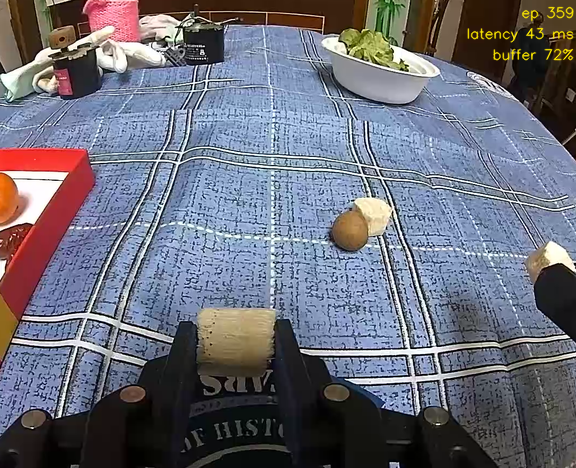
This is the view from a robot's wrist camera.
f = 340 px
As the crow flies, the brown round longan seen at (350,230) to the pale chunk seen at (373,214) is 20 millimetres.
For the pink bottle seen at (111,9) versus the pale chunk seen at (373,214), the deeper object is the pink bottle.
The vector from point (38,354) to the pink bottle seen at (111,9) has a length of 405 millimetres.
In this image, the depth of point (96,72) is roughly 278 millimetres.
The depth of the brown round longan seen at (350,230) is 162 millimetres.
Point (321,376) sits 86 millimetres from the camera.
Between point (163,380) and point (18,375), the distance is 77 millimetres.
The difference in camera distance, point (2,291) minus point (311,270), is -60 millimetres.
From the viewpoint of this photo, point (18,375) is 93 millimetres away.
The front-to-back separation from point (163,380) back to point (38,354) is 23 millimetres.
